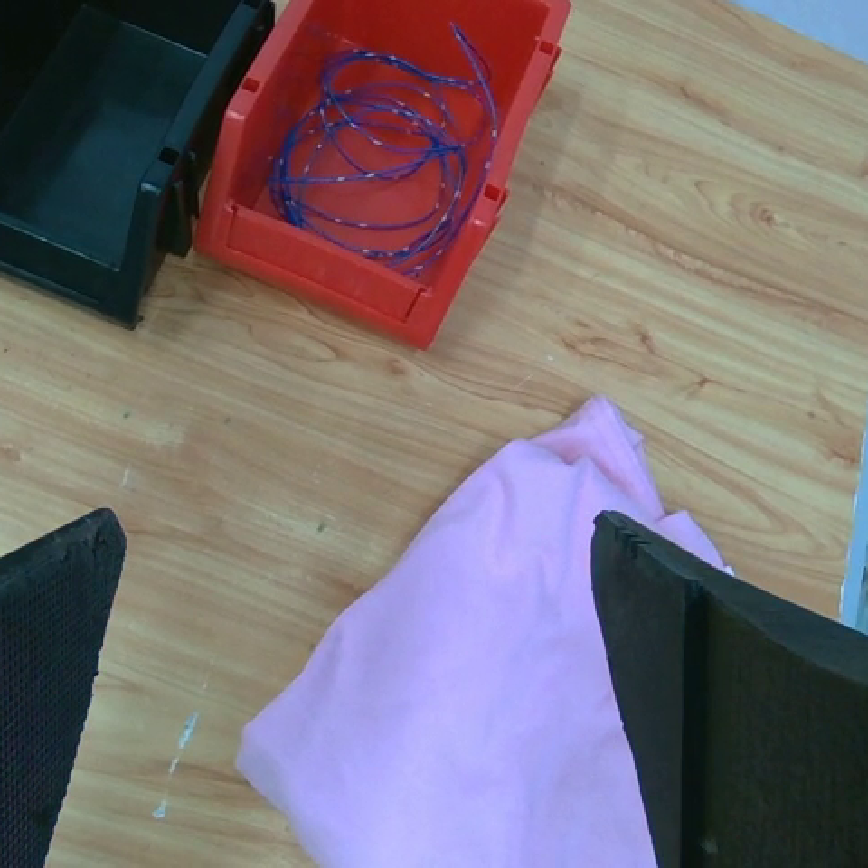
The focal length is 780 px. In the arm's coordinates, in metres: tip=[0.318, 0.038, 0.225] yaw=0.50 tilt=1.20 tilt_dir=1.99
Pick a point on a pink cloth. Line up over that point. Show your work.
Pink cloth: at (436, 754)
Going straight down, the gripper lands at: (278, 621)
Offset right in the image ≈ 0.065 m
Offset up in the image ≈ -0.055 m
Image right, in the arm's axes = (cos(yaw), sin(yaw)) = (cos(0.50), sin(0.50)) = (0.878, 0.479)
Image up, in the arm's axes = (-sin(yaw), cos(yaw)) = (-0.479, 0.878)
Move = offset right × image right + offset up × image up = 0.065 × (0.878, 0.479) + (-0.055) × (-0.479, 0.878) = (0.083, -0.017) m
Goal = tip + move = (0.318, 0.038) + (0.083, -0.017) = (0.401, 0.021) m
Length of the move = √(0.083² + (-0.017)²) = 0.085 m
Lined up before the move (within 0.02 m)? 0.085 ≥ 0.02, so no
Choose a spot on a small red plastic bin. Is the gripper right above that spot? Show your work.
Small red plastic bin: at (292, 58)
Going straight down, the gripper lands at: (278, 621)
Offset right in the image ≈ -0.011 m
Offset up in the image ≈ 0.247 m
Image right, in the arm's axes = (cos(yaw), sin(yaw)) = (cos(0.50), sin(0.50)) = (0.878, 0.479)
Image up, in the arm's axes = (-sin(yaw), cos(yaw)) = (-0.479, 0.878)
Move = offset right × image right + offset up × image up = -0.011 × (0.878, 0.479) + 0.247 × (-0.479, 0.878) = (-0.128, 0.212) m
Goal = tip + move = (0.318, 0.038) + (-0.128, 0.212) = (0.190, 0.250) m
Length of the move = √((-0.128)² + 0.212²) = 0.248 m
Lined up (within 0.02 m)? 0.248 ≥ 0.02, so no
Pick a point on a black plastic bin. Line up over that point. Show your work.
Black plastic bin: at (47, 100)
Going straight down, the gripper lands at: (278, 621)
Offset right in the image ≈ -0.130 m
Offset up in the image ≈ 0.253 m
Image right, in the arm's axes = (cos(yaw), sin(yaw)) = (cos(0.50), sin(0.50)) = (0.878, 0.479)
Image up, in the arm's axes = (-sin(yaw), cos(yaw)) = (-0.479, 0.878)
Move = offset right × image right + offset up × image up = -0.130 × (0.878, 0.479) + 0.253 × (-0.479, 0.878) = (-0.235, 0.160) m
Goal = tip + move = (0.318, 0.038) + (-0.235, 0.160) = (0.083, 0.198) m
Length of the move = √((-0.235)² + 0.160²) = 0.284 m
Lined up before the move (within 0.02 m)? 0.284 ≥ 0.02, so no
